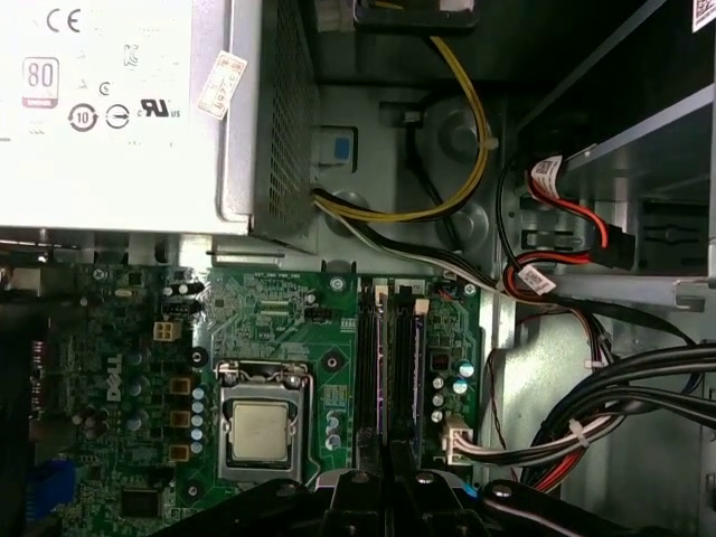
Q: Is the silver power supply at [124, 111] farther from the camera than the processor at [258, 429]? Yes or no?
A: No
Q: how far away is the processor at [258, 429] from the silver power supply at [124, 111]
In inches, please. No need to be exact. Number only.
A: 7
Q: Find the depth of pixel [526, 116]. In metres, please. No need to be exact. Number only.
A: 0.24
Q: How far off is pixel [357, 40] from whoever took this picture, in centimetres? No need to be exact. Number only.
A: 20
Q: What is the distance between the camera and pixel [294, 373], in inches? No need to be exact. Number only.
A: 10
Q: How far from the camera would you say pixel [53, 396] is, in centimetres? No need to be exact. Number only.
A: 24
